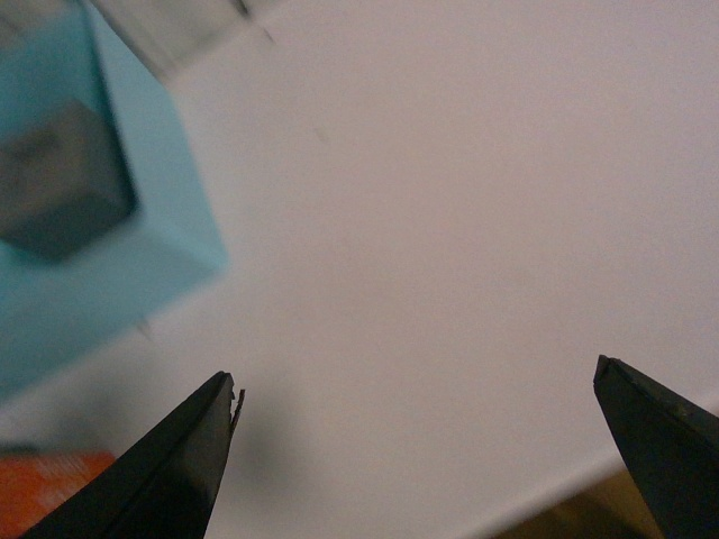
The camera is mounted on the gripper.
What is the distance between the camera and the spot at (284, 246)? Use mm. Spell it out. three hundred sixty-eight millimetres
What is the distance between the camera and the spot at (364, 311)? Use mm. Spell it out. three hundred twenty-six millimetres
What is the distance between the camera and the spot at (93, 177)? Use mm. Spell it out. three hundred thirty-one millimetres
